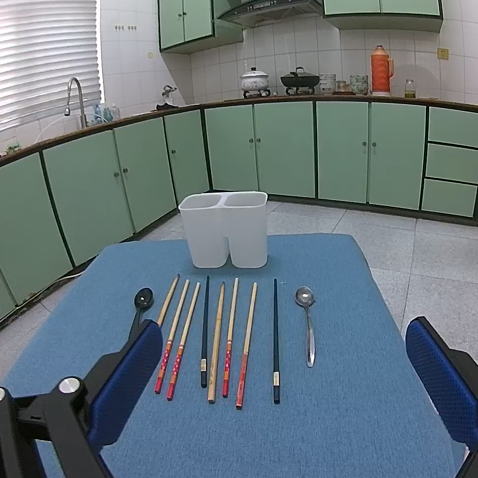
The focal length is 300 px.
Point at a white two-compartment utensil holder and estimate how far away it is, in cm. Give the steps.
Location: (224, 223)
Edges: (185, 230), (267, 229)
Apparent span = √((267 − 185)² + (230 − 229)²) = 82 px
Real span ≈ 14.4 cm
Depth = focal length × real span / apparent span = 300 × 14.4 / 82 = 52.7 cm
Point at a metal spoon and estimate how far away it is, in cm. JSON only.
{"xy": [304, 297], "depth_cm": 44.7}
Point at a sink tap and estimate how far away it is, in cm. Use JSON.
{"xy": [82, 103], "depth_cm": 158.3}
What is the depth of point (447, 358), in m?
0.078
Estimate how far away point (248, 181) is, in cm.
234.2
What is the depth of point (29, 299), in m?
1.143
